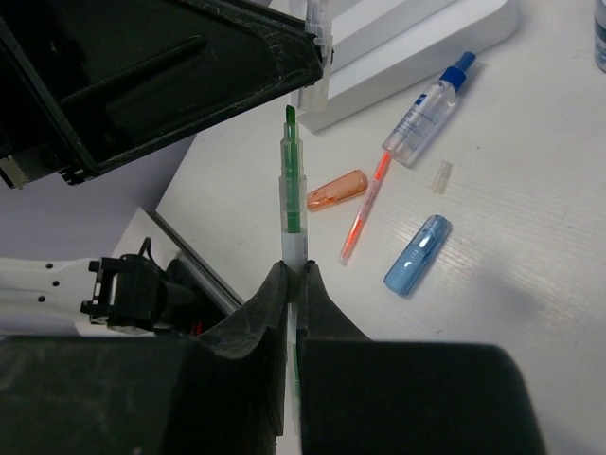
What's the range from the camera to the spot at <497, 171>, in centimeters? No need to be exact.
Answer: About 34cm.
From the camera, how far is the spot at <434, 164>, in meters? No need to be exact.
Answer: About 0.38m.
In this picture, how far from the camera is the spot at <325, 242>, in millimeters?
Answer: About 433mm.
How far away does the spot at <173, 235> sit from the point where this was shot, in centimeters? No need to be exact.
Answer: About 63cm.
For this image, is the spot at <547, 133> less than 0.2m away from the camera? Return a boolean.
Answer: False
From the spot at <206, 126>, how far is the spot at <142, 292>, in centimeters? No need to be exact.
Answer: About 37cm.
